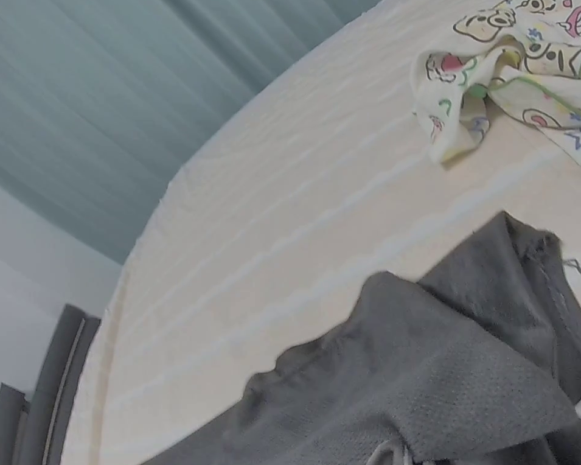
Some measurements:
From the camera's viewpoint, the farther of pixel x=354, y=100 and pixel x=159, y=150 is pixel x=159, y=150.
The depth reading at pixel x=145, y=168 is 1.850 m.
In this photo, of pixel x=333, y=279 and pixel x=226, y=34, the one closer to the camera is pixel x=333, y=279.
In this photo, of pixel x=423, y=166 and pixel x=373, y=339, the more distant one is pixel x=423, y=166.
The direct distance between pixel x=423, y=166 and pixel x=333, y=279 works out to 0.110 m.
